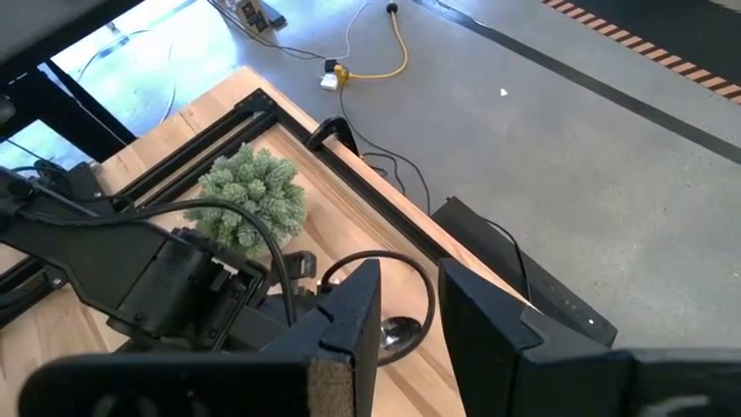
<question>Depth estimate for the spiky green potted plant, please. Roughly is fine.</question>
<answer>Looks like 18 inches.</answer>
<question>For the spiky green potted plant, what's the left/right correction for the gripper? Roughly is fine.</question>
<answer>7 inches to the left, approximately.</answer>
